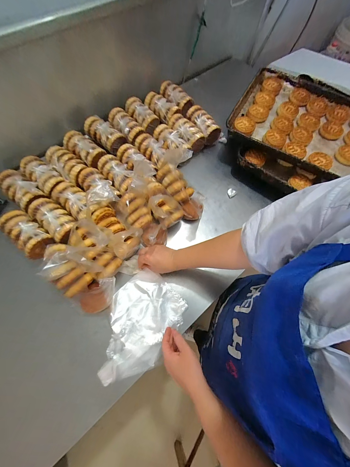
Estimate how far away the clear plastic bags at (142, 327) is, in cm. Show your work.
Opposite edges: (165, 281), (102, 384)
Actual span ≈ 32.7 cm
Span in the image = √((165 - 102)² + (384 - 281)²) = 121 px
Focal length ≈ 190 px
Distance = focal length · actual span / span in the image = 190 · 32.7 / 121 = 51.3 cm
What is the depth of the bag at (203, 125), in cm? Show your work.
Opposite edges: (191, 106), (216, 141)
Actual span ≈ 16.9 cm
Span in the image = √((216 - 191)² + (141 - 106)²) = 43 px
Distance = focal length · actual span / span in the image = 190 · 16.9 / 43 = 74.7 cm
